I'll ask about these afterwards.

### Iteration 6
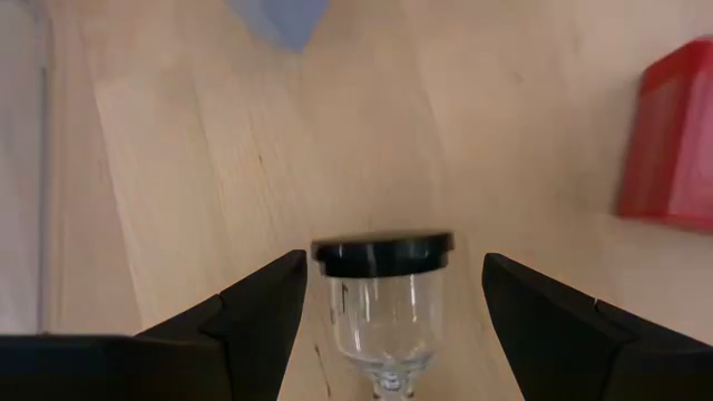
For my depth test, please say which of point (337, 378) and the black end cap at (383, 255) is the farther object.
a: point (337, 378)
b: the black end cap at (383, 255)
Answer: a
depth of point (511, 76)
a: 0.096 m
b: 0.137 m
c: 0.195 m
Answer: b
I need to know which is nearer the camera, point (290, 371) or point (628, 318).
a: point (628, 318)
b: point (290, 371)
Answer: a

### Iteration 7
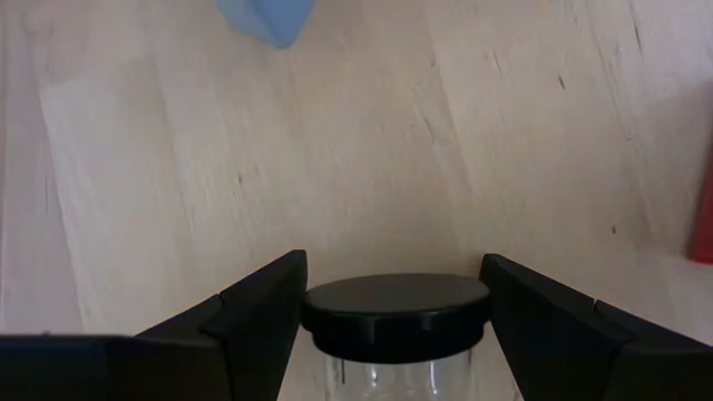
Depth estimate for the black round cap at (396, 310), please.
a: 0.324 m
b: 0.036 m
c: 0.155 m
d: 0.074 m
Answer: d
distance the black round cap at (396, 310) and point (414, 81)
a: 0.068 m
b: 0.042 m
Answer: a
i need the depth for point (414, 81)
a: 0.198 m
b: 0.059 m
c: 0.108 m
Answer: c
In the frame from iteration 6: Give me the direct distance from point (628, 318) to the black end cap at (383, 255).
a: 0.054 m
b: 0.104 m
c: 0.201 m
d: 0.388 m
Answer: a
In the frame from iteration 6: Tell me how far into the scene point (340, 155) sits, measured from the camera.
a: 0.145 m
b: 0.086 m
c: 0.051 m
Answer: a

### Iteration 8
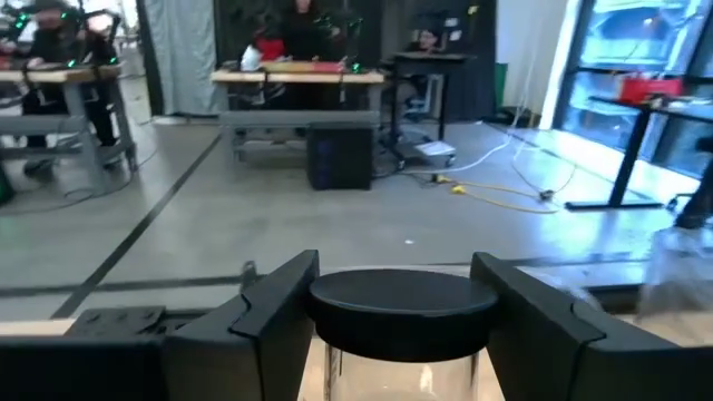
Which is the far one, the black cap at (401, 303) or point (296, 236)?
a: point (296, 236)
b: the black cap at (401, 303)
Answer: a
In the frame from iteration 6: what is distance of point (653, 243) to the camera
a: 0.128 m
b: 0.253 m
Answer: a
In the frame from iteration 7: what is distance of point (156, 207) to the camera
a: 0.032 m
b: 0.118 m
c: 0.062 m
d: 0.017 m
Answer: b
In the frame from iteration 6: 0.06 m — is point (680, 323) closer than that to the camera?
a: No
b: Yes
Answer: a
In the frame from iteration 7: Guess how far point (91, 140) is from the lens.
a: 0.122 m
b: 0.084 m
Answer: a
